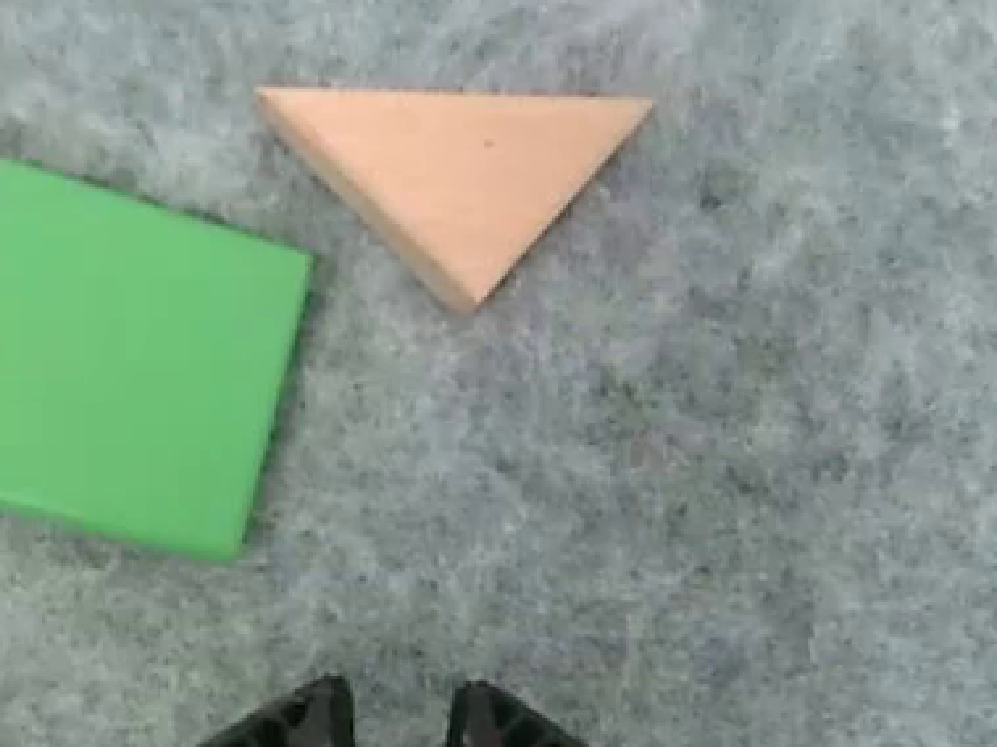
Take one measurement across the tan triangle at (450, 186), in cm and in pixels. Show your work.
Physical span ≈ 2.3 cm
Edge pixels: (446, 303), (454, 92)
Span in the image = √((454 - 446)² + (303 - 92)²) = 211 px
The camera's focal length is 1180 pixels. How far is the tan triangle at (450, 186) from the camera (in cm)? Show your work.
Distance = focal length × physical span / span in the image = 1180 × 2.3 / 211 = 12.9 cm
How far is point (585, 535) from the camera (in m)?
0.141
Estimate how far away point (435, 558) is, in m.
0.136
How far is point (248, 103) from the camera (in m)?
0.134
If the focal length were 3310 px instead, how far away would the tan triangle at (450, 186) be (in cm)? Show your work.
Distance = focal length × physical span / span in the image = 3310 × 2.3 / 211 = 36.1 cm
